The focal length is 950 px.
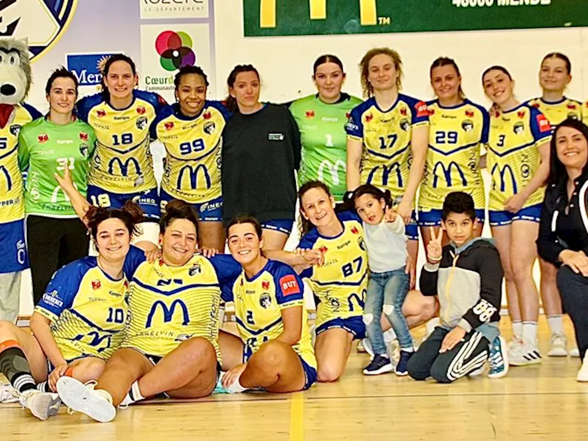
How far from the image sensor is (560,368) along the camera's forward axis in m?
5.00

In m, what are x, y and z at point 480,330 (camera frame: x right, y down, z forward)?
(0.93, 0.55, 4.76)

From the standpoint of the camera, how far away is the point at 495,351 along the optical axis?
480 cm

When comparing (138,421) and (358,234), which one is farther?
(358,234)

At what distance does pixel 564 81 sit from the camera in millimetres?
5571

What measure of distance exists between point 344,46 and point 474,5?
0.99 m

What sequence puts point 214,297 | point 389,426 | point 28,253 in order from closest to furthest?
1. point 389,426
2. point 214,297
3. point 28,253

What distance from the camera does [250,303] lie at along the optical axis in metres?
4.49

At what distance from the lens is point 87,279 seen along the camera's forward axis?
14.0 feet

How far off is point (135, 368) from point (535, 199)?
8.40 ft

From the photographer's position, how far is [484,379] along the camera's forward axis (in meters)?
4.74

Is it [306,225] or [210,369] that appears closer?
[210,369]

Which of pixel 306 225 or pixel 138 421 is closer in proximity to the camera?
pixel 138 421

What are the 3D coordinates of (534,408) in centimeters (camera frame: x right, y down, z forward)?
(100, 78, 399)

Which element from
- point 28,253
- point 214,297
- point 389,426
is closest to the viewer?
point 389,426

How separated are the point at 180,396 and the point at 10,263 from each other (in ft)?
5.48

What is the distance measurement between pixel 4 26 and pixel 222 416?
13.6ft

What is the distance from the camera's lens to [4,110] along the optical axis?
541cm

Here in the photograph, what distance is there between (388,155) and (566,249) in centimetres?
116

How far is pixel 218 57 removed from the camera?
6999mm

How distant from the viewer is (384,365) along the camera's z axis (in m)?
4.98

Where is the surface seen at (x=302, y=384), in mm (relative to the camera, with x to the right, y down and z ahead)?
(41, 769, 4462)

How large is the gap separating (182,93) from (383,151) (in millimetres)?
1200
